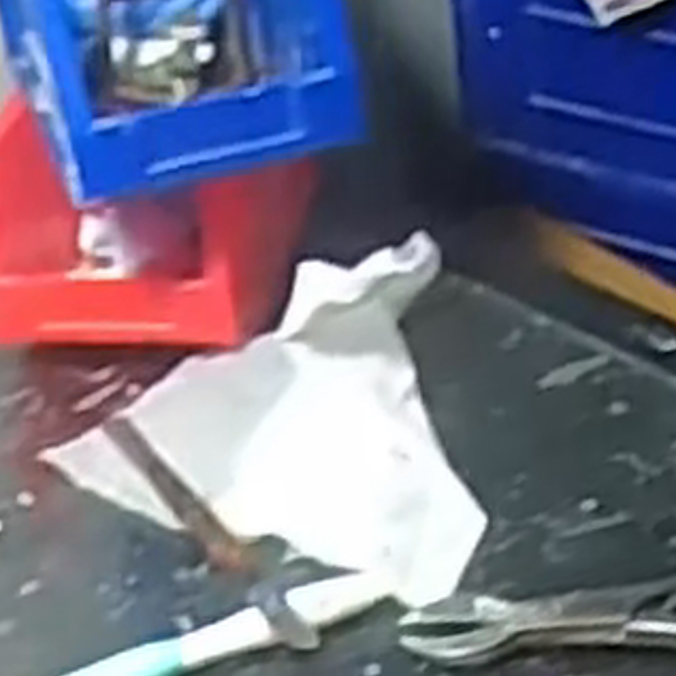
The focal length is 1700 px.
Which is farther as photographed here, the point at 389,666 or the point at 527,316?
the point at 527,316

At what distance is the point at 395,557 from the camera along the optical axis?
0.546 meters

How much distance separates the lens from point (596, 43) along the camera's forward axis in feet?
2.726

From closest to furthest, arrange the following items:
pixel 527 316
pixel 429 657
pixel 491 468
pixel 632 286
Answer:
pixel 429 657 → pixel 491 468 → pixel 527 316 → pixel 632 286

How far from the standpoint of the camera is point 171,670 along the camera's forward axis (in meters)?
0.518

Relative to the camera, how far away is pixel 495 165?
903mm

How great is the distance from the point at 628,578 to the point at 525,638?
1.89 inches

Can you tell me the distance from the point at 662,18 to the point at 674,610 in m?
0.371

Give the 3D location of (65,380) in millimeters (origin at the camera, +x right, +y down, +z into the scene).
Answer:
(-106, 17, 677)

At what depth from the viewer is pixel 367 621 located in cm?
53.1

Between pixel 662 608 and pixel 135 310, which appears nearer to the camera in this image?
pixel 662 608

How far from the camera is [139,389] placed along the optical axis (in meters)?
0.661

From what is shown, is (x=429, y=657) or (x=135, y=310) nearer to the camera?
(x=429, y=657)

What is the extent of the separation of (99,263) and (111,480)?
0.145 meters

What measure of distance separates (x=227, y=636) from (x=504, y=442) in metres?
0.137

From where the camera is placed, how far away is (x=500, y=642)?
512 millimetres

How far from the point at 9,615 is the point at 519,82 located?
1.405 feet

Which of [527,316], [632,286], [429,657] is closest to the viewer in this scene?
[429,657]

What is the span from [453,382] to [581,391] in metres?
0.049

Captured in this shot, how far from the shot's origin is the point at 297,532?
56.2 centimetres

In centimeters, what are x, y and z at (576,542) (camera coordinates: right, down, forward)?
(7.9, 6.8, 55.7)

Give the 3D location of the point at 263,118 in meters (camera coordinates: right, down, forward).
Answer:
(-0.024, -0.073, 0.579)

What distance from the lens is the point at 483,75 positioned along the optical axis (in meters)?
0.880
